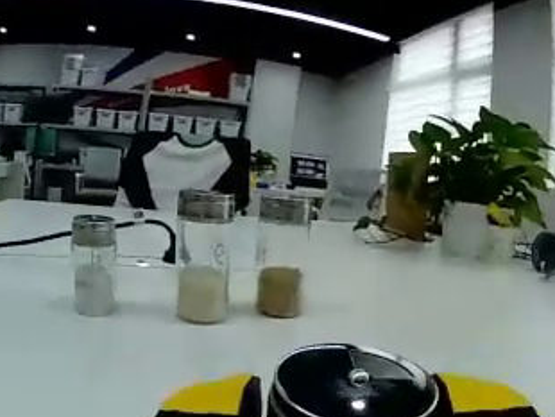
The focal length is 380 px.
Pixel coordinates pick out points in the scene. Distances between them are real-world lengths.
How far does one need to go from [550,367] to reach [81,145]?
545.1 centimetres

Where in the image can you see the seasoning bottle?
[350,416]

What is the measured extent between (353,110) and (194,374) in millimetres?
5170

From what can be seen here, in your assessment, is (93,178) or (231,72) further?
(231,72)

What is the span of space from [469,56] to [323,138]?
279.8 centimetres

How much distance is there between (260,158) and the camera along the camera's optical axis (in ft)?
10.890

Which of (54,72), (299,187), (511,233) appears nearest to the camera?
(511,233)

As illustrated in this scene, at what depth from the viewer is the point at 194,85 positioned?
512.9cm

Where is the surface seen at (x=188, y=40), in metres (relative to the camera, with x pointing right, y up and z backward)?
(-1.346, 2.363, -4.909)

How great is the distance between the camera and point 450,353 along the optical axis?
305 millimetres

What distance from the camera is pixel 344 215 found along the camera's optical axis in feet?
8.368

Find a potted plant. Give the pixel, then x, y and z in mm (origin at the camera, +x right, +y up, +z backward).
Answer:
(480, 170), at (449, 86, -748)

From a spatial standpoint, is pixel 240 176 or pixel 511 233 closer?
pixel 511 233

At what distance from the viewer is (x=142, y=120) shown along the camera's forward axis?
4694mm

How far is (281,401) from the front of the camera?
8.7 cm

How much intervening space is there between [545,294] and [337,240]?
1.622ft

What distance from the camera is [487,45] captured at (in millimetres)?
2630

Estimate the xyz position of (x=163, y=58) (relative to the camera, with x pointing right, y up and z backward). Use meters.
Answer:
(-1.735, 2.159, -5.041)

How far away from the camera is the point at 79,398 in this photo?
19.5cm
